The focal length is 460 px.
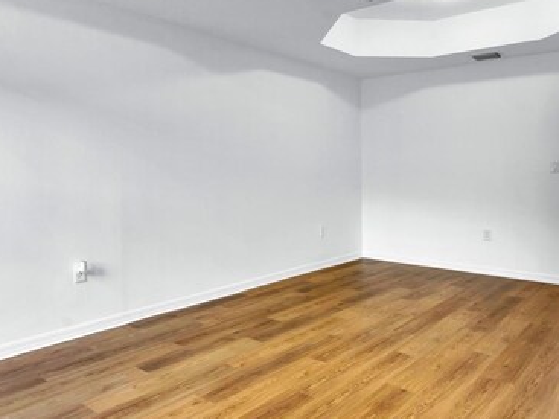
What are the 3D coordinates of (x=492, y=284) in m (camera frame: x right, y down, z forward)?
(2.12, 0.73, 4.76)

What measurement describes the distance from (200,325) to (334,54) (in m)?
2.98

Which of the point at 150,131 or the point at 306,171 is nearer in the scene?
the point at 150,131

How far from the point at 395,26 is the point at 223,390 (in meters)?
4.04

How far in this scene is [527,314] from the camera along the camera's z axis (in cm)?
380

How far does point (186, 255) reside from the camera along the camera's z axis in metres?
3.90

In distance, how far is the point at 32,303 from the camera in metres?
2.96

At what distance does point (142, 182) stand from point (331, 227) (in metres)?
2.67

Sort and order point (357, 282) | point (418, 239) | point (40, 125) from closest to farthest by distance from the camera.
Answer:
point (40, 125) < point (357, 282) < point (418, 239)

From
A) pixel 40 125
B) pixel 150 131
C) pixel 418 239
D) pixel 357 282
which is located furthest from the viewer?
pixel 418 239

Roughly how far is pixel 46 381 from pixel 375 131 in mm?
4646

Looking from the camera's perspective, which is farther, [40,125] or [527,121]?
[527,121]

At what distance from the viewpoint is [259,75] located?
4.49 m

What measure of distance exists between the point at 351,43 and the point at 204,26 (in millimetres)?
1667

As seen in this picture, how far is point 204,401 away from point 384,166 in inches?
165

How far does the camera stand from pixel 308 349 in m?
3.04

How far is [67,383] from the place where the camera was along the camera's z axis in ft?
8.33

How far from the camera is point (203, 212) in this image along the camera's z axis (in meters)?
4.02

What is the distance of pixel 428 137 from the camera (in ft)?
18.1

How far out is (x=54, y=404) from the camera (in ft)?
7.58

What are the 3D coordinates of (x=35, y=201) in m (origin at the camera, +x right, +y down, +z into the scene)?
(-1.59, -0.05, 2.92)

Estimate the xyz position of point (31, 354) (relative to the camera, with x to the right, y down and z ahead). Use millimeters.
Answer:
(-1584, 914, 2909)

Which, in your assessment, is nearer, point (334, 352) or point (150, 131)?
point (334, 352)
